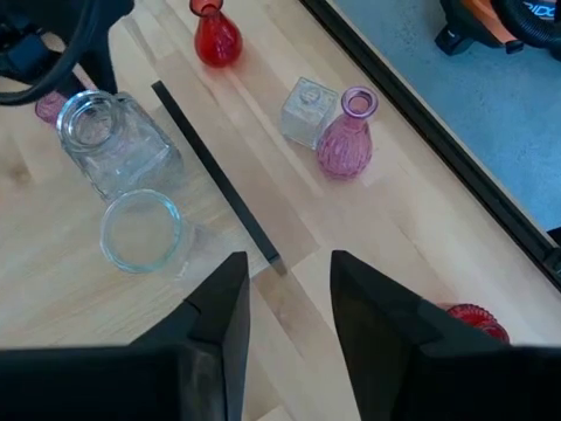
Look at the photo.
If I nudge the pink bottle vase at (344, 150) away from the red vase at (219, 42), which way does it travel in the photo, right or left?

right

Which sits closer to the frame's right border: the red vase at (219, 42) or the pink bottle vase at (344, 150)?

the pink bottle vase

